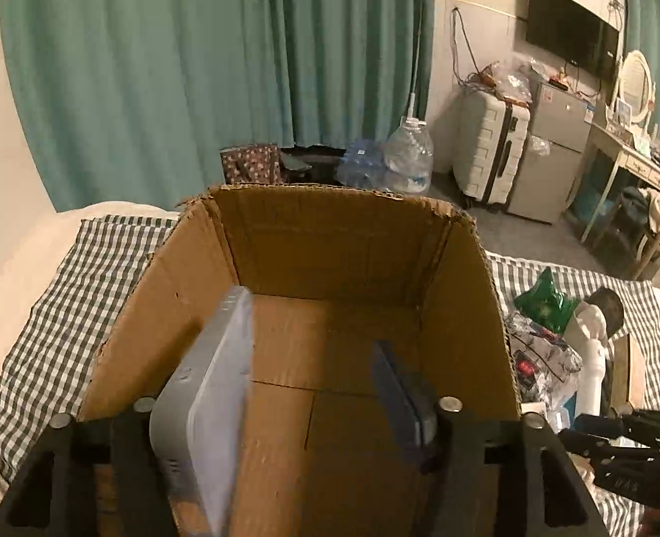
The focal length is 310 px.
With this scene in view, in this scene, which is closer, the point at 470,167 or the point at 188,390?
the point at 188,390

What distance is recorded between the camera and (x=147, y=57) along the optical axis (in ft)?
2.014

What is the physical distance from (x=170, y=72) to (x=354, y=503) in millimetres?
1100

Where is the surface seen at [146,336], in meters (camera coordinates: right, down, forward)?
(-0.121, 0.046, 0.175)

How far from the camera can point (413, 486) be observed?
0.204 meters

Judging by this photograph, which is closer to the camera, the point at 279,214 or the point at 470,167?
the point at 279,214

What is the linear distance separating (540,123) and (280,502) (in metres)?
1.732

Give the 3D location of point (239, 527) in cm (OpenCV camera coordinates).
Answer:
(-6.5, 20.9, 17.3)

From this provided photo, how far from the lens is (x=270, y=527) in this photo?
17.7cm

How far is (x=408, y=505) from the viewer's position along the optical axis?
0.193 m

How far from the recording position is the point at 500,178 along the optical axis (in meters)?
1.423

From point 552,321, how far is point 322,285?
291 millimetres

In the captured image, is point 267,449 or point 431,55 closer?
point 267,449

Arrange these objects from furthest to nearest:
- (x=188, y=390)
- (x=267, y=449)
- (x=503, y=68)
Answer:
(x=503, y=68) > (x=267, y=449) > (x=188, y=390)

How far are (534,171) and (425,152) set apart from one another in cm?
65.7

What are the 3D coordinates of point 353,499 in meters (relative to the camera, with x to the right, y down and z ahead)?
(0.025, 0.186, 0.198)

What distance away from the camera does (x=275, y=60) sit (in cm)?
151.0

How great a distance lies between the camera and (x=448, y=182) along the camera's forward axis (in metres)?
1.771

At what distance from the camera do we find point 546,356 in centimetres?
25.8

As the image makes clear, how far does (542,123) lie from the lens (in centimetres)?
115.5

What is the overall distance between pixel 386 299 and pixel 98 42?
0.843 meters

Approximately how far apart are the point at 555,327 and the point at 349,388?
0.270 metres

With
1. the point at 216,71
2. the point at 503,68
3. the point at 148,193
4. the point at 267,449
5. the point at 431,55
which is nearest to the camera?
the point at 267,449
